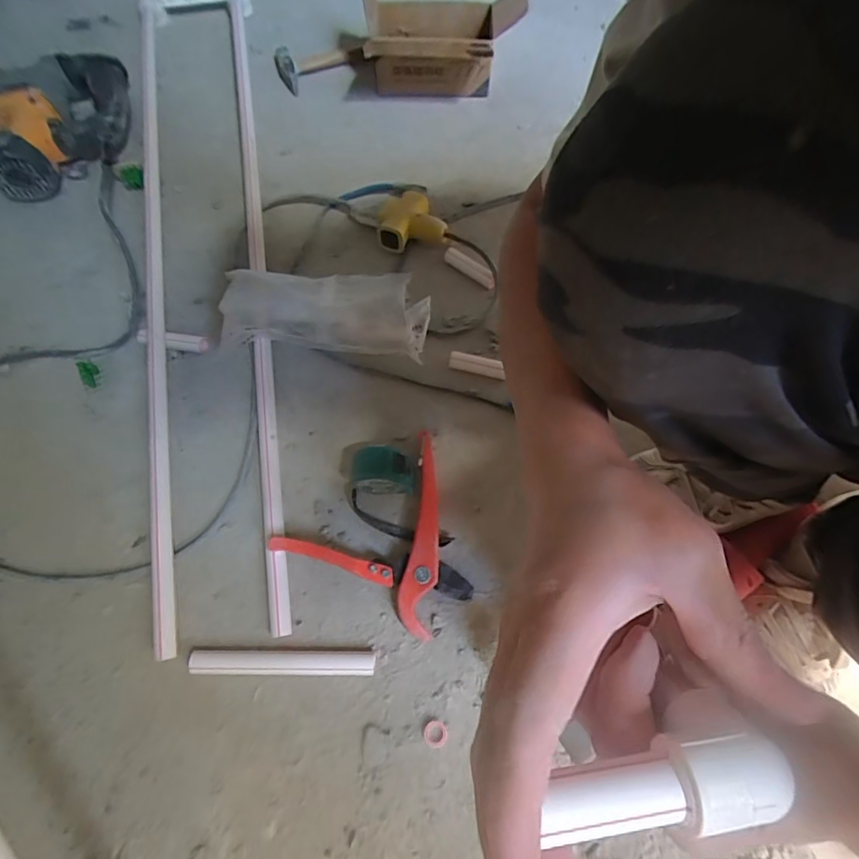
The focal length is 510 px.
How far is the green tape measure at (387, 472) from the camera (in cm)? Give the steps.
Opposite edges: (350, 469), (416, 469)
Real size across the view ≈ 6.9 cm
Size in the image = 416 - 350 = 66 px
Depth = focal length * real size / size in the image = 510 * 6.9 / 66 = 53.3 cm
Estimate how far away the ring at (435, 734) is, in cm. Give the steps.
Opposite edges: (434, 719), (434, 748)
Real size across the view ≈ 2.6 cm
Size in the image = 748 - 719 = 29 px
Depth = focal length * real size / size in the image = 510 * 2.6 / 29 = 45.7 cm
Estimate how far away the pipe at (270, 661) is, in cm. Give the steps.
Opposite edges: (188, 661), (376, 661)
Real size across the view ≈ 17.6 cm
Size in the image = 376 - 188 = 188 px
Depth = focal length * real size / size in the image = 510 * 17.6 / 188 = 47.7 cm
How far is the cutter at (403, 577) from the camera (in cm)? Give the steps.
Opposite edges: (303, 555), (427, 431)
Real size across the view ≈ 17.8 cm
Size in the image = sqrt((427 - 303)^2 + (555 - 431)^2) = 175 px
Depth = focal length * real size / size in the image = 510 * 17.8 / 175 = 51.9 cm
